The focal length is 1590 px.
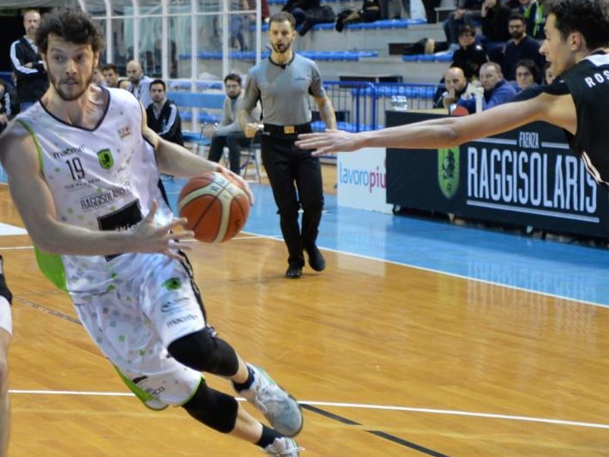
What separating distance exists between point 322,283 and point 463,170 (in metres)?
3.78

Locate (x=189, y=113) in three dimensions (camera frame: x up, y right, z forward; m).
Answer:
(1.75, -1.76, 24.32)

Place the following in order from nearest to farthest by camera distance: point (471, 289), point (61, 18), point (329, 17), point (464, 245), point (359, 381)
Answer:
point (61, 18) → point (359, 381) → point (471, 289) → point (464, 245) → point (329, 17)

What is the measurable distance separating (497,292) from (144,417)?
467cm

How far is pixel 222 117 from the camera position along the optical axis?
878 inches

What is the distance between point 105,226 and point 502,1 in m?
14.8

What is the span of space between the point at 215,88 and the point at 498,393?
15.8m

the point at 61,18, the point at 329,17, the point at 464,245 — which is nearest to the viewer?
the point at 61,18

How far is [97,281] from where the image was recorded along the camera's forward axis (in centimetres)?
587

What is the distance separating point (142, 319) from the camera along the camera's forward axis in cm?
584

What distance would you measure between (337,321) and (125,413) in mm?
3008

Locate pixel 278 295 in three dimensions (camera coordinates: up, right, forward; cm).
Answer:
(-49, -19, 1169)

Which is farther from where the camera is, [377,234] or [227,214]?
[377,234]

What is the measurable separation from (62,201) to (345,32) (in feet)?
65.6

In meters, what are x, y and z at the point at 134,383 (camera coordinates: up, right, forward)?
(-0.58, -0.64, 5.98)

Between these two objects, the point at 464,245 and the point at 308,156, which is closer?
the point at 308,156

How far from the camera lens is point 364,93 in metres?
21.9

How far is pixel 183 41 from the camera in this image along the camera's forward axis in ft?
82.4

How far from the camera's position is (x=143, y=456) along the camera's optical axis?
693cm

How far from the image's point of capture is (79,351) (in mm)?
9487

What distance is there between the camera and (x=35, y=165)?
5424 mm

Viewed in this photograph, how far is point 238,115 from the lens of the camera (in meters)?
12.5

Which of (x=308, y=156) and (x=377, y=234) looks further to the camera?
(x=377, y=234)
